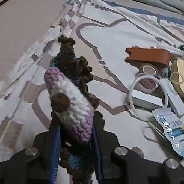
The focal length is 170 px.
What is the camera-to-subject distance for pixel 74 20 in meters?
0.408

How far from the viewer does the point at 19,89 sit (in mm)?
238

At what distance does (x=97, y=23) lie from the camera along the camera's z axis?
17.19 inches

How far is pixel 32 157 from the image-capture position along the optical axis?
2.87 inches

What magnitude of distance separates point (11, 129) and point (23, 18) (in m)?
0.336

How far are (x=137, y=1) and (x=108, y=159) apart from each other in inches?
32.16

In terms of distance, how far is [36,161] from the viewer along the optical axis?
7.4cm

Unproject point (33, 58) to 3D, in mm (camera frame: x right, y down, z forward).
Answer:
(-104, -59, 282)

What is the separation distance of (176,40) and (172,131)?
35.6 cm

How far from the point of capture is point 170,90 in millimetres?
307

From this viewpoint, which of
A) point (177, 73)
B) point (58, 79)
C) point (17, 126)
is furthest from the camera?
point (177, 73)

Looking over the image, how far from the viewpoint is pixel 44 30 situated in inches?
14.90

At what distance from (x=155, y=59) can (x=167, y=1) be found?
1.895 feet

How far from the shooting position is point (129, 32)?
0.445m

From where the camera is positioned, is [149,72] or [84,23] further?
[84,23]

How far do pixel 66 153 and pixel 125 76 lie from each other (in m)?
0.254

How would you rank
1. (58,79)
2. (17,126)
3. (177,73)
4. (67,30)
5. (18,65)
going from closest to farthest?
1. (58,79)
2. (17,126)
3. (18,65)
4. (177,73)
5. (67,30)

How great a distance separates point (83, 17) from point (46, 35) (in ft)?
0.490

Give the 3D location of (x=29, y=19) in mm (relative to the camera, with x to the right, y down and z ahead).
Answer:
(-169, -197, 405)

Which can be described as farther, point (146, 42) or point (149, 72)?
point (146, 42)

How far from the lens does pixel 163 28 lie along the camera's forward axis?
49.3 cm

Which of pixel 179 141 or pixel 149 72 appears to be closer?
pixel 179 141

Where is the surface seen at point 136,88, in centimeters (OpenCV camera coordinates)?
(8.0, -0.5, 29.3)
